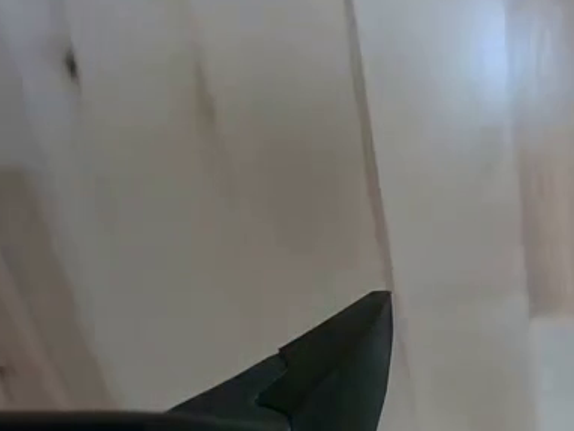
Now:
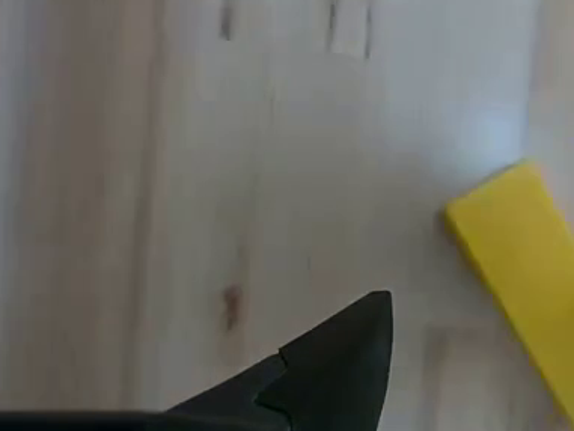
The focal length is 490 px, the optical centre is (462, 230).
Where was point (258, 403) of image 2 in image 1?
on the gripper
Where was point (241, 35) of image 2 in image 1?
out of view
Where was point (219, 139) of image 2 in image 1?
out of view
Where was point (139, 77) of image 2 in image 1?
out of view
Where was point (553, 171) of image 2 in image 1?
out of view
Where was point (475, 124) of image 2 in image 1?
out of view
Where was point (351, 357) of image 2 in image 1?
on the gripper
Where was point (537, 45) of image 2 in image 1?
out of view
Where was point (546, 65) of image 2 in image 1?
out of view
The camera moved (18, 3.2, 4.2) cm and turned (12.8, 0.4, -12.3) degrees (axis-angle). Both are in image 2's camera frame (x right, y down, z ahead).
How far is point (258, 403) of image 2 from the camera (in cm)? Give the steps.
Match in image 1: it moves with the camera, so can't triangulate
Estimated depth ≈ 6.0 cm
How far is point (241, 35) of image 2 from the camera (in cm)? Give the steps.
Match in image 1: out of view, so can't triangulate
Estimated depth ≈ 12.7 cm
